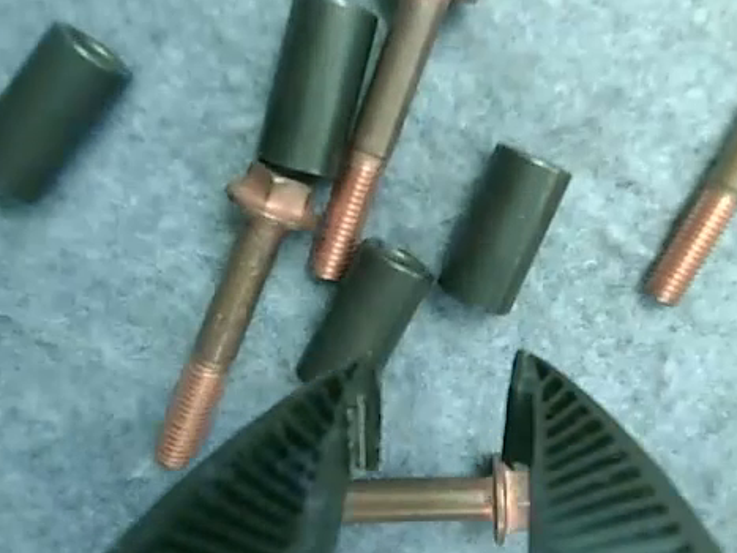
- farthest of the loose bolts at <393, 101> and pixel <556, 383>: The loose bolts at <393, 101>.
